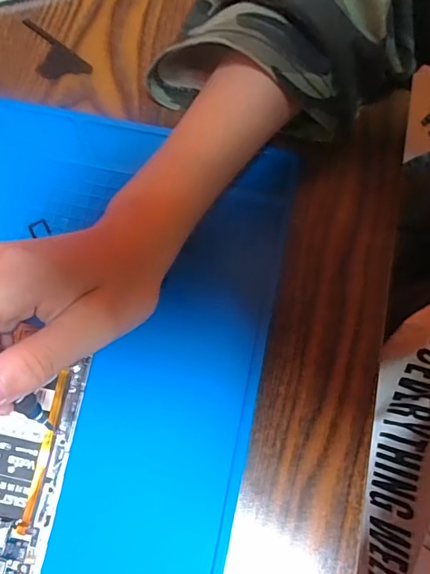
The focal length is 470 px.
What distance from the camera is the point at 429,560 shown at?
297 mm

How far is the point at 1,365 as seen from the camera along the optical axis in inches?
6.02

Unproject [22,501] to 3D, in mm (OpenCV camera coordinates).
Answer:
(-92, 103, 204)

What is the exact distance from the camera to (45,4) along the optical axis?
1.088 feet

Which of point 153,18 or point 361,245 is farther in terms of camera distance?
point 153,18

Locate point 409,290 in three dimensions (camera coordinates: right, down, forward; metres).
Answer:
(0.209, 0.008, 0.545)

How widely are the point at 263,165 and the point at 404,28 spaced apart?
0.091 m

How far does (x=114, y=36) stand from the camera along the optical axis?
320mm

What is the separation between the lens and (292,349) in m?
0.253

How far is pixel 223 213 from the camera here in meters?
0.274

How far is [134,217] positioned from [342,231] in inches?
5.07

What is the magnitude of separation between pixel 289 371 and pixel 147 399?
7.6 cm

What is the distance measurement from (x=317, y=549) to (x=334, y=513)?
0.019 m

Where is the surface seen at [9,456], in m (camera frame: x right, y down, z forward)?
(-0.101, 0.084, 0.211)

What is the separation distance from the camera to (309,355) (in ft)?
0.831

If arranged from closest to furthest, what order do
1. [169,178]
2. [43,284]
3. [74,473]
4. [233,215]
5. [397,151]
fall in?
1. [43,284]
2. [74,473]
3. [169,178]
4. [233,215]
5. [397,151]

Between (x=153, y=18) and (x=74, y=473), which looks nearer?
(x=74, y=473)

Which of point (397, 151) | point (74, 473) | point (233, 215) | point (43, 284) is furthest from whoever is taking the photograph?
point (397, 151)

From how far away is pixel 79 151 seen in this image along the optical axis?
0.284m

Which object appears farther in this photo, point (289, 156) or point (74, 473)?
point (289, 156)

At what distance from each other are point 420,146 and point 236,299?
559 mm

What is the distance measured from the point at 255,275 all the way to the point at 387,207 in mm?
96

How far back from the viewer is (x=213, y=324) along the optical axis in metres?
0.258
